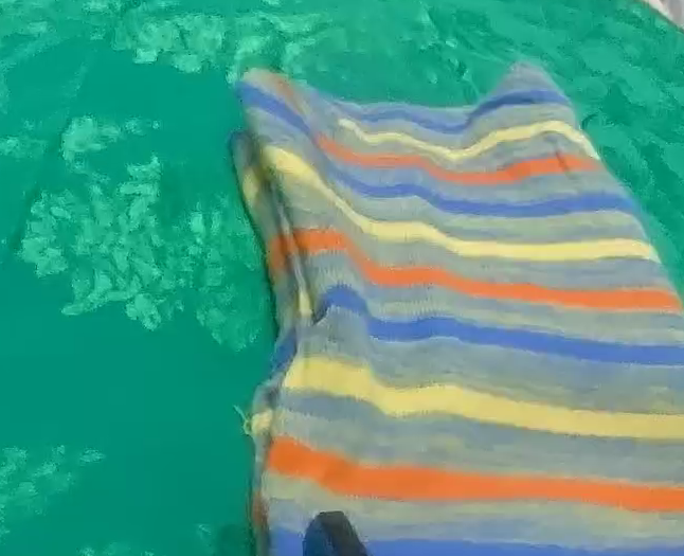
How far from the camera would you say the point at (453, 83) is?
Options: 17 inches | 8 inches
17 inches
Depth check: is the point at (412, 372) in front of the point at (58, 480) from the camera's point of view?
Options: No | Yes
No
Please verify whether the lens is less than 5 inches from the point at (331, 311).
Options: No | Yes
No
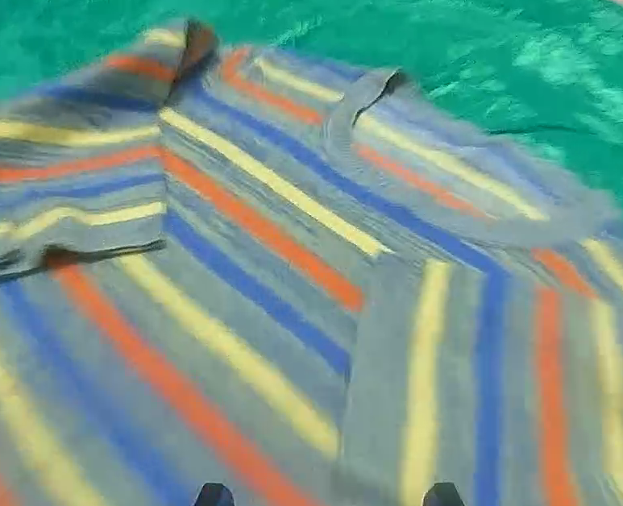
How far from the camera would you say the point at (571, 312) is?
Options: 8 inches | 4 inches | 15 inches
8 inches
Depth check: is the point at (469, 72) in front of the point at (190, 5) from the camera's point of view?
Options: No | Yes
Yes
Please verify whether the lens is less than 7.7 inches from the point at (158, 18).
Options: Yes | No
No
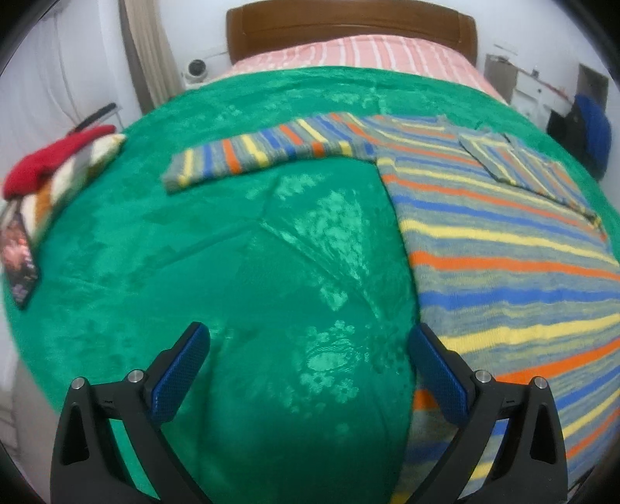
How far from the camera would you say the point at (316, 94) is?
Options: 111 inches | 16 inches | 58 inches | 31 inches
16 inches
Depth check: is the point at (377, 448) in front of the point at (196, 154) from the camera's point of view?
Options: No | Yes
Yes
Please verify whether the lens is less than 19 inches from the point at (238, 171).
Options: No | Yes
Yes
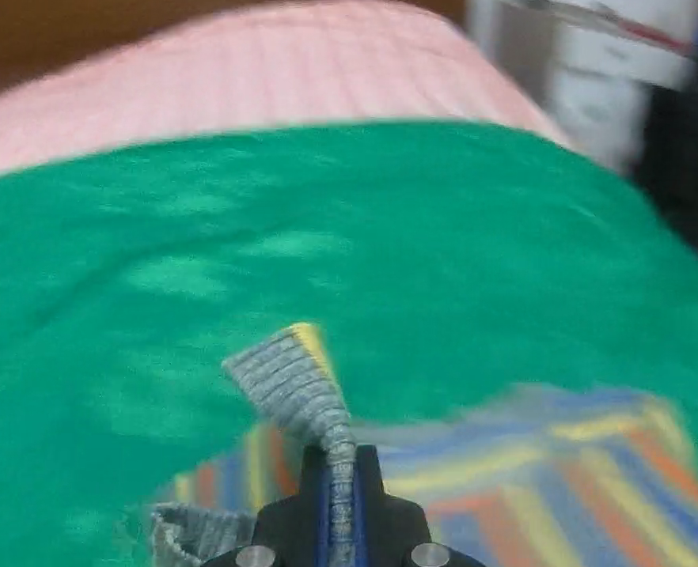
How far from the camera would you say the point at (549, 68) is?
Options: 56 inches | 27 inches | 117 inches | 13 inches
56 inches
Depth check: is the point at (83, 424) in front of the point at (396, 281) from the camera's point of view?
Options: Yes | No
Yes
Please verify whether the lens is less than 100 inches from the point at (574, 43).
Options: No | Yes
Yes
